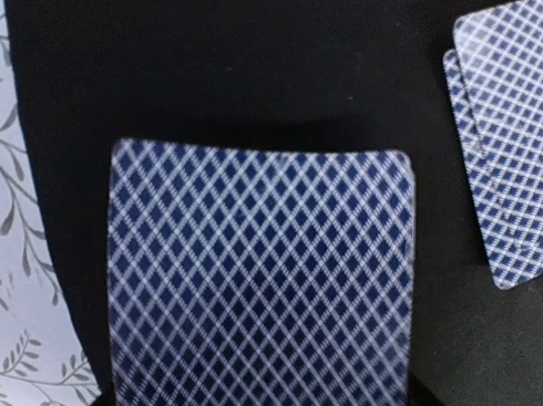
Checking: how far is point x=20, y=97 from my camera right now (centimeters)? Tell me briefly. The distance between the lens and point x=20, y=97 is 9.7 centimeters.
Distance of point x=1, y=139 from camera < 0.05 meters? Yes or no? No
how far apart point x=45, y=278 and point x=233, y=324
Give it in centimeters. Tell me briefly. The distance from point x=45, y=278 to point x=233, y=324 is 7.4 centimeters.
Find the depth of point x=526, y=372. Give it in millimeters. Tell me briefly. Point x=526, y=372 is at a depth of 92 millimeters.
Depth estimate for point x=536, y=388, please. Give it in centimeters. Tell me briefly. Seen from the camera, point x=536, y=388 lies at a depth of 9.2 centimeters.
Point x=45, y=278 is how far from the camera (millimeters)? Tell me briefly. Looking through the camera, point x=45, y=278 is about 103 millimeters away.
